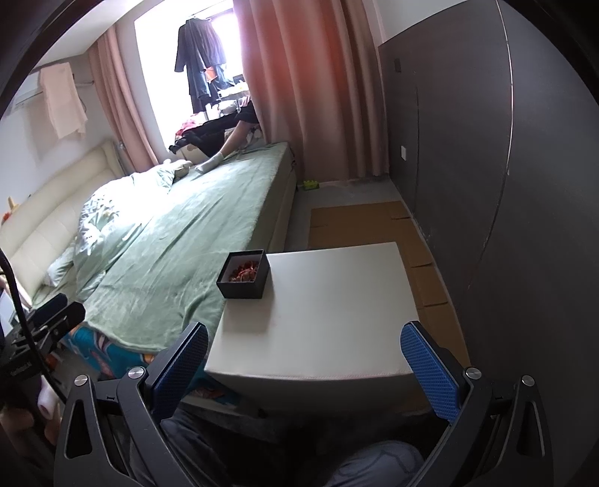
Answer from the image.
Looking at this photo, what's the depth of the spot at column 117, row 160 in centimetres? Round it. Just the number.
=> 174
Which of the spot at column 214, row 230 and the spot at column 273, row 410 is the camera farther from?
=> spot at column 214, row 230
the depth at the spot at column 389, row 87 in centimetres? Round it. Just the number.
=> 119
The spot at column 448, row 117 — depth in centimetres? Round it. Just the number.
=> 65
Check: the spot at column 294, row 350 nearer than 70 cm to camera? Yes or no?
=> Yes.
